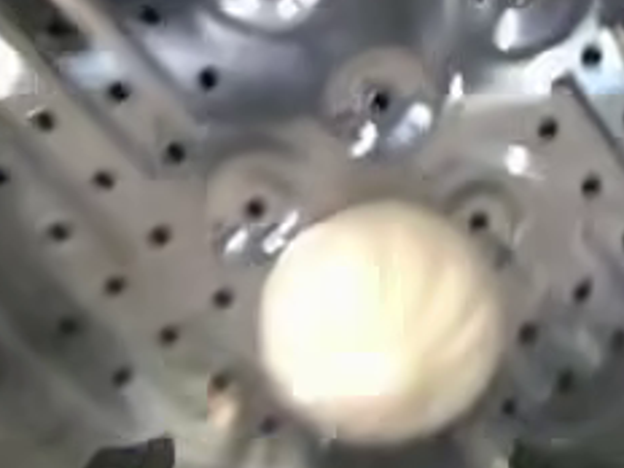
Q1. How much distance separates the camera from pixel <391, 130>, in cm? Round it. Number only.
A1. 29

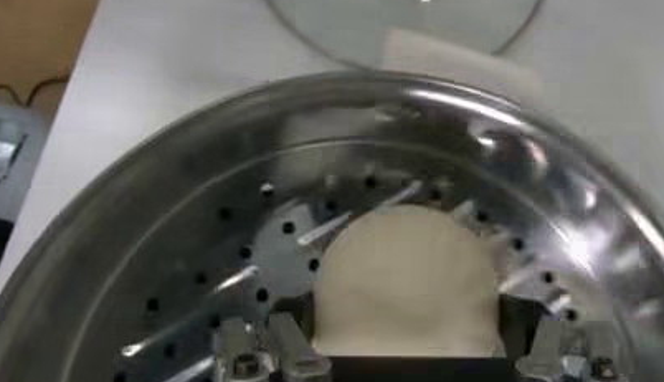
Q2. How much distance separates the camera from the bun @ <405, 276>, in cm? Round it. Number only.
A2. 21

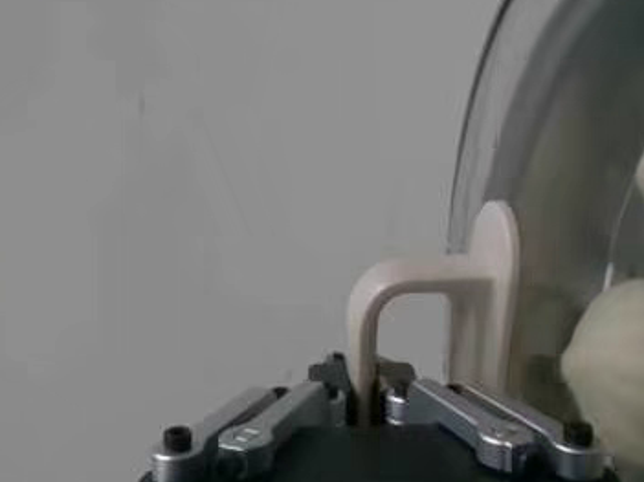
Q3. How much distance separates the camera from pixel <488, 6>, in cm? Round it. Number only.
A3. 49

